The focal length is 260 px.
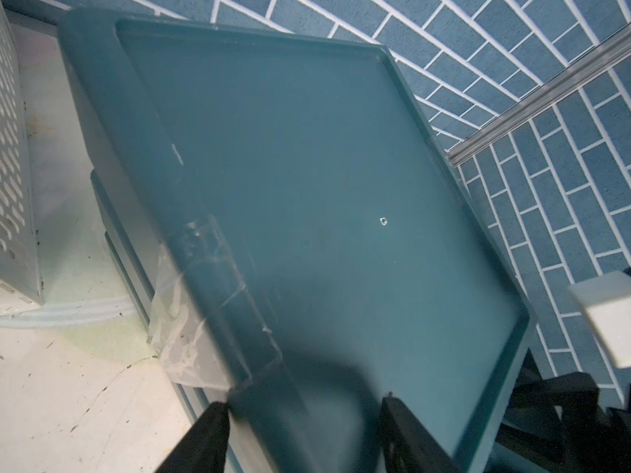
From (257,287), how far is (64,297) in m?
0.24

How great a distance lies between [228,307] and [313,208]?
5.7cm

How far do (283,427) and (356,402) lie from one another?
1.28 inches

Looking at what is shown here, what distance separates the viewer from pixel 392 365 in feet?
0.36

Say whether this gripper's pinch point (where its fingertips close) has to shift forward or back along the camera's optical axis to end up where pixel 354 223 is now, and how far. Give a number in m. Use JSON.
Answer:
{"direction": "forward", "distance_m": 0.035}

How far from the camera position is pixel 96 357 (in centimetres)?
22.0

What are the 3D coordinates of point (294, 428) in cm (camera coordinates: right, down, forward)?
(-0.6, 5.0, 7.2)

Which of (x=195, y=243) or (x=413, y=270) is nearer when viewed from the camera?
(x=195, y=243)

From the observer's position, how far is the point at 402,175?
16.7 cm

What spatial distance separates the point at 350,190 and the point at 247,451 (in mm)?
107

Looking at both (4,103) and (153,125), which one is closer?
(153,125)

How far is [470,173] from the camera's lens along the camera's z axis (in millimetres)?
706

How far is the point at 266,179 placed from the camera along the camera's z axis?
0.11 m

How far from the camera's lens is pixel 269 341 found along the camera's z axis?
0.253 ft

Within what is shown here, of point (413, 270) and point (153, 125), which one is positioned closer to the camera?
point (153, 125)

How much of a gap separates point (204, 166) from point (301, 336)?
0.217 feet

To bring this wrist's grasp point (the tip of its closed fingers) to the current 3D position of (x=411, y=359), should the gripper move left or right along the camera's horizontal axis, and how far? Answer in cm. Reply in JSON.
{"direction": "right", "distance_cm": 4.5}

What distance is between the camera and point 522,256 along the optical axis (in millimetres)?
619

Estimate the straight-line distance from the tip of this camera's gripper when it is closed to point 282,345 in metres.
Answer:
0.02

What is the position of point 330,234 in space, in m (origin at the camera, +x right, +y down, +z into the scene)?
(0.006, 0.000, 0.116)

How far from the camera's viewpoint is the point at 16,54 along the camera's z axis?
0.27 metres

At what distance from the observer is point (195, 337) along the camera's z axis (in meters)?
0.08

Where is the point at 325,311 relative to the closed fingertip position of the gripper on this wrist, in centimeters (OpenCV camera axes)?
(0.7, -2.8, 0.7)

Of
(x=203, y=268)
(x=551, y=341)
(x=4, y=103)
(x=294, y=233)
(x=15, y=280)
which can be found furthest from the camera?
(x=551, y=341)

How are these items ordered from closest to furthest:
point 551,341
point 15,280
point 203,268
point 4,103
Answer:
1. point 203,268
2. point 15,280
3. point 4,103
4. point 551,341

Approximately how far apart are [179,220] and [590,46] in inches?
29.44

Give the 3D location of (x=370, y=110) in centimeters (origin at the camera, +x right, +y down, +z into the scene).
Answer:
(3.4, -7.4, 17.2)
